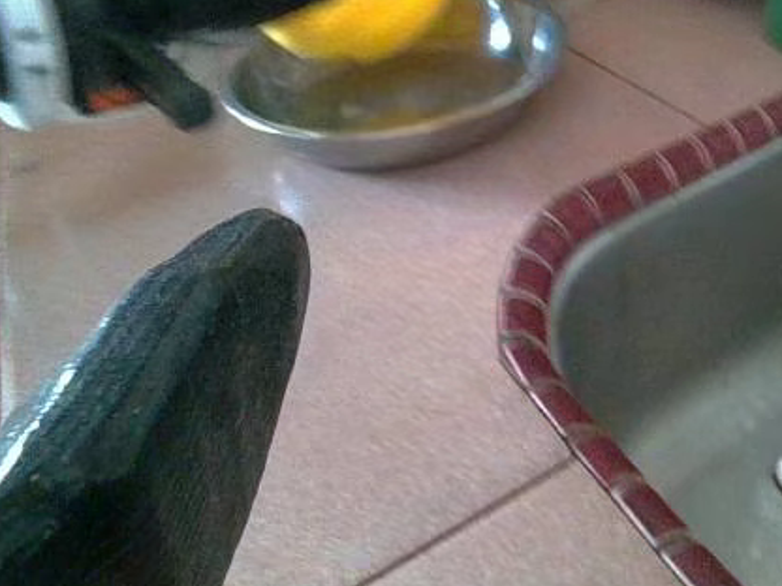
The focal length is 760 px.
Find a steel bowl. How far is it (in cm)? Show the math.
Location: (418, 106)
Opposite edges: (252, 127), (563, 40)
Apparent span = √((563 - 252)² + (127 - 40)²) = 323 px
True span ≈ 14.3 cm
Distance = focal length · true span / apparent span = 760 · 14.3 / 323 = 33.6 cm
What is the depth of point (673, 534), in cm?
18.4
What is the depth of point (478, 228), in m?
0.29
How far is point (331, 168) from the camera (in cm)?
33.5
